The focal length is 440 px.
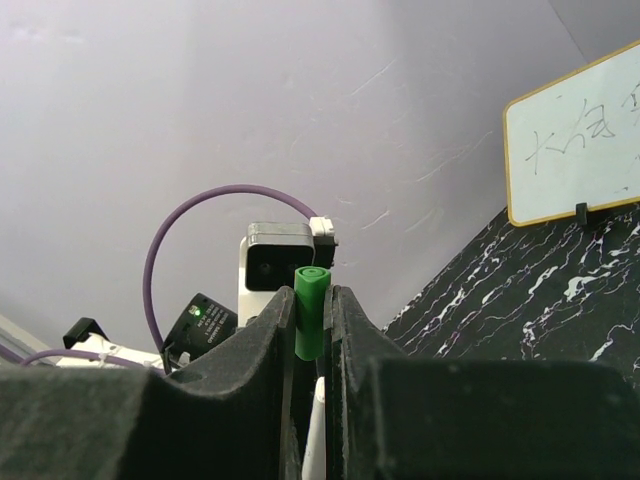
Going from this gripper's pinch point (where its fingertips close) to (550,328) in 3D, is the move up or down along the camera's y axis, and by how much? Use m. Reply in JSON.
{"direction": "down", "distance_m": 0.087}

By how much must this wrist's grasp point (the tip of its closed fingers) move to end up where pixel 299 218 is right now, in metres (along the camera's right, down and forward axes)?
(-0.032, -0.055, 0.589)

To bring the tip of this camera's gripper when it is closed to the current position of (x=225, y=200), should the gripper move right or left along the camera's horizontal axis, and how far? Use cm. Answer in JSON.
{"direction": "left", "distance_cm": 15.0}

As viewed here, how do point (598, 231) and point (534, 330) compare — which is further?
point (598, 231)

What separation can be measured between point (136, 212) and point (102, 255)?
90 mm

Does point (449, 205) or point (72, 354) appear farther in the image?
point (449, 205)

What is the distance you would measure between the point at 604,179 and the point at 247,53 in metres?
0.537

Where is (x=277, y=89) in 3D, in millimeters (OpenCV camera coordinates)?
(-66, -237, 687)

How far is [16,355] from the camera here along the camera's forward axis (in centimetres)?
68.6

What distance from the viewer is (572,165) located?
1.919ft

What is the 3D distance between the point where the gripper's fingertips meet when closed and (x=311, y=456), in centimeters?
8.8

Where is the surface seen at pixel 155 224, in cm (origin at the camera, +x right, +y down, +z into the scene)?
(-26.4, -2.5, 70.6)

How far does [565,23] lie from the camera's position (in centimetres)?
73.4

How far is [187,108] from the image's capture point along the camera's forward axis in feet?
2.211

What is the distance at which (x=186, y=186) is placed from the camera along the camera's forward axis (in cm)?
70.0

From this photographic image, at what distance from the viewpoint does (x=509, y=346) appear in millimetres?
530

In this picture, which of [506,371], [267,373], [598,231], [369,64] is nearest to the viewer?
[506,371]

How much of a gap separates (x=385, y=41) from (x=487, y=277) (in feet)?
1.342

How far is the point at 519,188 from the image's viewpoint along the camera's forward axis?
653 millimetres

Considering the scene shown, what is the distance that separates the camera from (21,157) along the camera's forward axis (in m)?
0.656

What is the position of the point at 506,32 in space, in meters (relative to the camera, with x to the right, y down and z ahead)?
(0.317, -0.352, 0.723)

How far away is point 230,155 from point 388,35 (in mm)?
319

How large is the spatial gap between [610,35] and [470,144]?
0.889 feet

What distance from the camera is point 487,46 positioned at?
723 millimetres

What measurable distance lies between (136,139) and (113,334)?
12.82 inches

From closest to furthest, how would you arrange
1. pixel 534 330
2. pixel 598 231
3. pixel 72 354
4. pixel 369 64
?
pixel 72 354, pixel 534 330, pixel 598 231, pixel 369 64

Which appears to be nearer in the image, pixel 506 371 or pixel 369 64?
pixel 506 371
